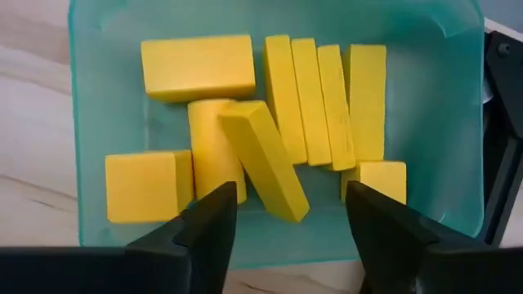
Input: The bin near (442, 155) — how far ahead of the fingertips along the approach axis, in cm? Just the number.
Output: 4.6
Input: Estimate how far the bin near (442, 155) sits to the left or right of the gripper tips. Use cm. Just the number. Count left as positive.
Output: -9.2
